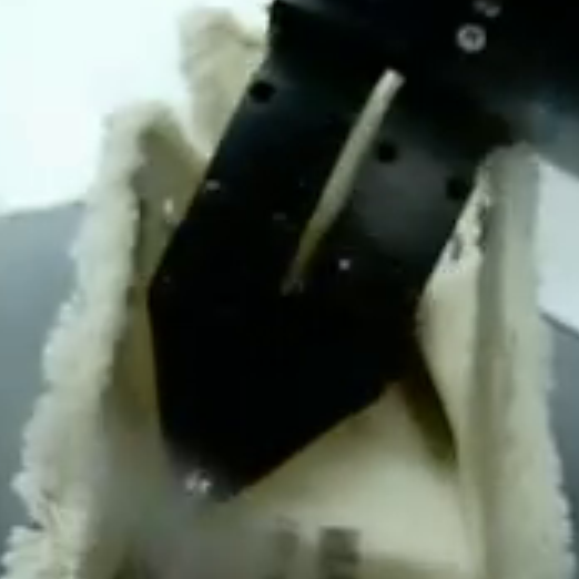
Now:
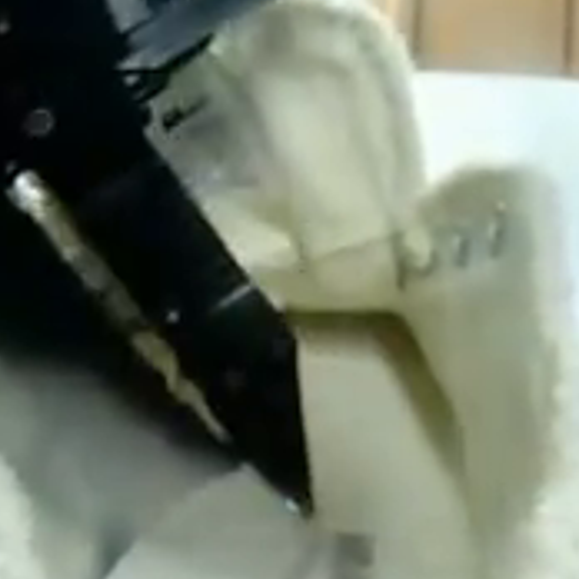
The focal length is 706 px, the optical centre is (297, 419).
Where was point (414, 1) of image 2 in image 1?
hidden
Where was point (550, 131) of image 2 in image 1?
hidden
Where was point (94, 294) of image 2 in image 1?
moved
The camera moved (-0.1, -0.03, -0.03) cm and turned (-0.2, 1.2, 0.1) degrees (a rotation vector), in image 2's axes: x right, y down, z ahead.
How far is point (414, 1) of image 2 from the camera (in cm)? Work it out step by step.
In image 1: hidden, so can't triangulate
Depth ≈ 121.2 cm
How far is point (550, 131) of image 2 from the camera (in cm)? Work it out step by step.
In image 1: hidden, so can't triangulate
Depth ≈ 36.9 cm
